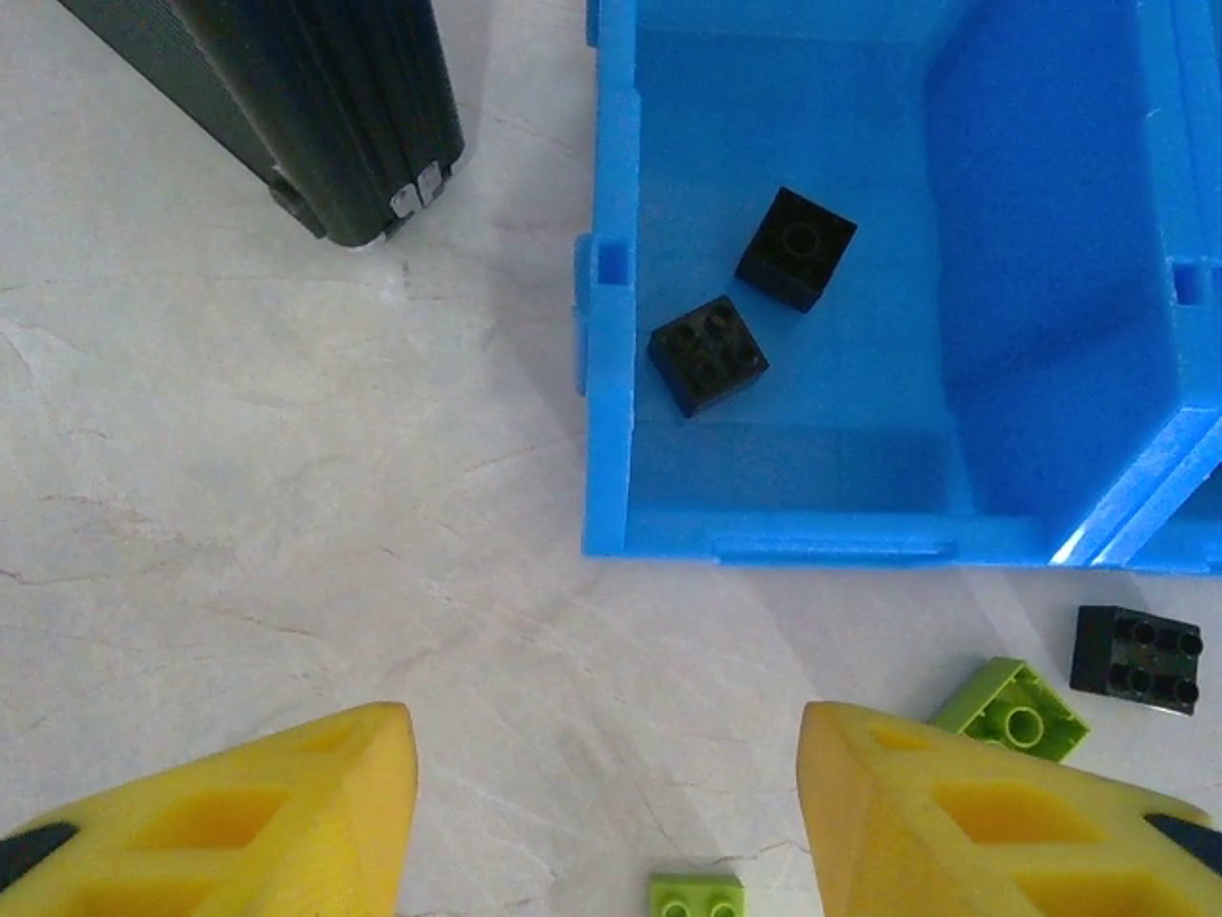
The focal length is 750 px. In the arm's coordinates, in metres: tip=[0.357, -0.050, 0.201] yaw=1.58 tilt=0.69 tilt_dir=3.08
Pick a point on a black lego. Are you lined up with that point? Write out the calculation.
Black lego: pixel (1138, 656)
Spot straight below the gripper: (574, 675)
Error right in the image: about 0.196 m
Error up in the image: about 0.005 m
Image right, in the arm's axes = (cos(yaw), sin(yaw)) = (cos(1.58), sin(1.58)) = (-0.009, 1.000)
Image up, in the arm's axes = (-sin(yaw), cos(yaw)) = (-1.000, -0.009)
Move = error right * image right + error up * image up = 0.196 * (-0.009, 1.000) + 0.005 * (-1.000, -0.009) = (-0.007, 0.196) m
New position = tip + move = (0.357, -0.050) + (-0.007, 0.196) = (0.350, 0.146) m
Distance to move = sqrt((-0.007)^2 + 0.196^2) = 0.196 m
Lined up (within 0.02 m)? 0.196 >= 0.02, so no
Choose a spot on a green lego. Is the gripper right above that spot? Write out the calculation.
Green lego: pixel (1011, 705)
Spot straight below the gripper: (574, 675)
Error right in the image: about 0.146 m
Error up in the image: about -0.010 m
Image right, in the arm's axes = (cos(yaw), sin(yaw)) = (cos(1.58), sin(1.58)) = (-0.009, 1.000)
Image up, in the arm's axes = (-sin(yaw), cos(yaw)) = (-1.000, -0.009)
Move = error right * image right + error up * image up = 0.146 * (-0.009, 1.000) + (-0.010) * (-1.000, -0.009) = (0.009, 0.146) m
New position = tip + move = (0.357, -0.050) + (0.009, 0.146) = (0.366, 0.096) m
Distance to move = sqrt(0.009^2 + 0.146^2) = 0.146 m
Lined up (within 0.02 m)? 0.146 >= 0.02, so no
